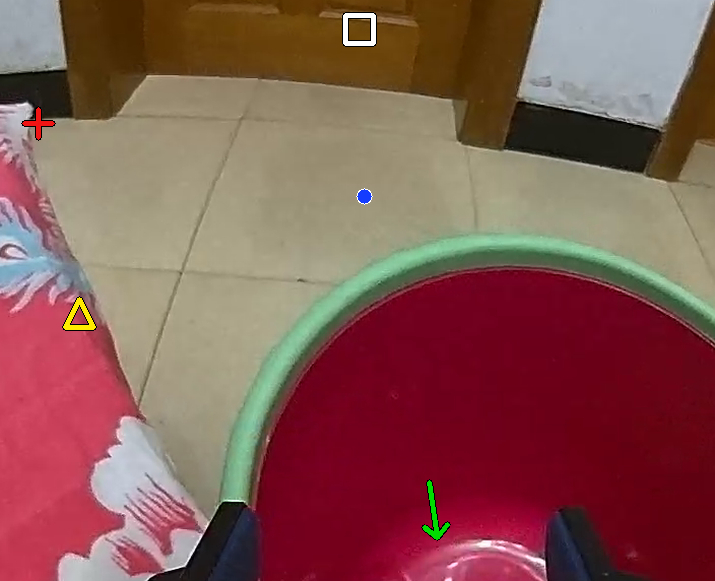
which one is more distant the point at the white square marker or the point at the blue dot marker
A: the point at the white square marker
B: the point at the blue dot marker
A
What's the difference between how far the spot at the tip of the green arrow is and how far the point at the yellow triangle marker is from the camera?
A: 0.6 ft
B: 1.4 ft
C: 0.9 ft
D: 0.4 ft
A
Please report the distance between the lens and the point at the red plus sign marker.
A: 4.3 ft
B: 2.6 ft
A
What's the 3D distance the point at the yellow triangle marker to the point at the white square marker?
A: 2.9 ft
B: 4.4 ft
B
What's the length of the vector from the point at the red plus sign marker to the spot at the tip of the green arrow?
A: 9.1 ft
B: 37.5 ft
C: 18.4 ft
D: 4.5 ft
D
